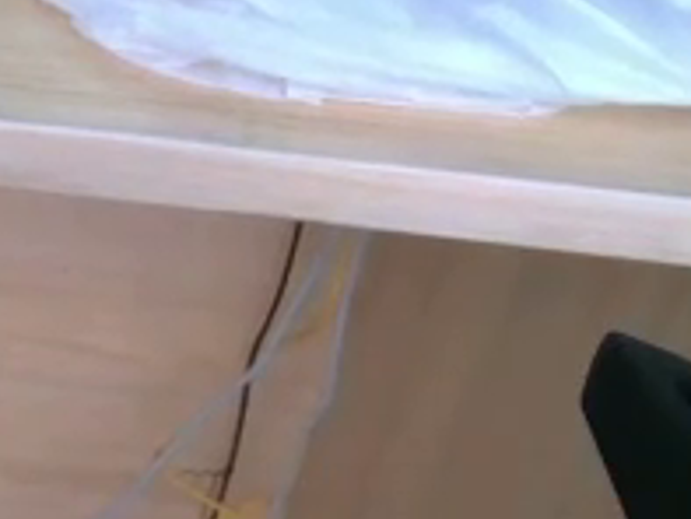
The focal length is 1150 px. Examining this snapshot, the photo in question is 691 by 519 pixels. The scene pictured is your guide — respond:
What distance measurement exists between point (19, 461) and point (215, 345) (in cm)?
21.5

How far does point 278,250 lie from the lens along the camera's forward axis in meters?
0.871

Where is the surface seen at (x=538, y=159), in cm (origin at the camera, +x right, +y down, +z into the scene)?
(4.3, -2.2, 29.5)

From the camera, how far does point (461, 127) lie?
0.307 metres

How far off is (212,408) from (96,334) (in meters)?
0.115

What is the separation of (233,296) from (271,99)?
590mm

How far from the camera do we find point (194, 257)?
86.4 centimetres

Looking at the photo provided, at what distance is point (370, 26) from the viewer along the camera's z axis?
0.315 meters

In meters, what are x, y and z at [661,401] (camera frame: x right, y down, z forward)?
(0.031, 0.015, 0.130)

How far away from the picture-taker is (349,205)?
0.909 feet

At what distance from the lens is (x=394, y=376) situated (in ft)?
2.485

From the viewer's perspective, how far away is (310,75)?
31.1 centimetres

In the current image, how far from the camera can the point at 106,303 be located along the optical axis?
88.0 cm

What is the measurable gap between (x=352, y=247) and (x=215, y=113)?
0.567 metres

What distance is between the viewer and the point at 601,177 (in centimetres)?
29.2

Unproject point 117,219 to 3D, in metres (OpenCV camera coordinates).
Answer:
(-0.164, -0.031, 0.841)

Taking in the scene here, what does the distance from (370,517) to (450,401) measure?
14.3cm
